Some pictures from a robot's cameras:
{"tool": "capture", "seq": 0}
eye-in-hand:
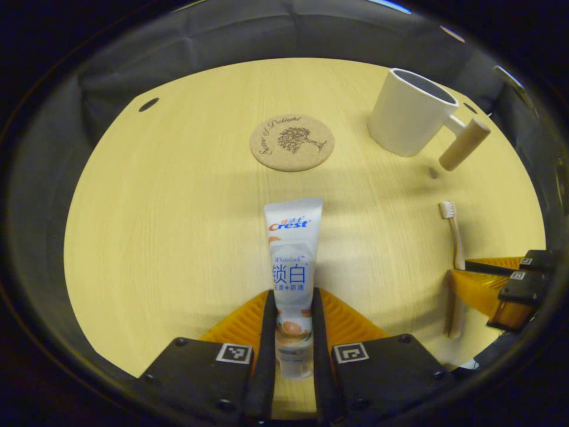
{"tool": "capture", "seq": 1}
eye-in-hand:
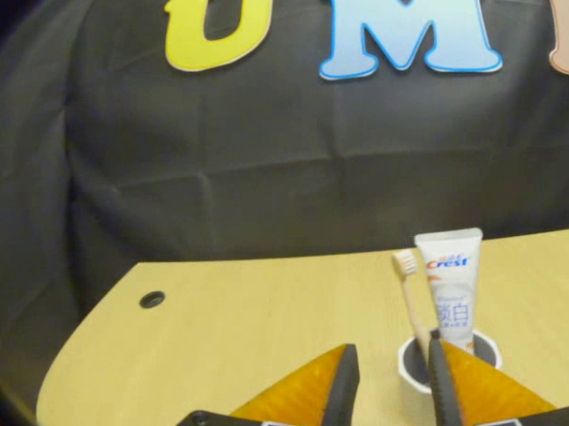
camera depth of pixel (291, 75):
63.3 centimeters
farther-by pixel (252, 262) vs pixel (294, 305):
17.6 centimeters
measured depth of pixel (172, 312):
48.7 centimeters
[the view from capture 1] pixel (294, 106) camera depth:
64.3 centimeters
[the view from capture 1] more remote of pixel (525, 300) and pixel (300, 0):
pixel (300, 0)
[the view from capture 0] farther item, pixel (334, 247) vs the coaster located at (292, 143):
the coaster located at (292, 143)
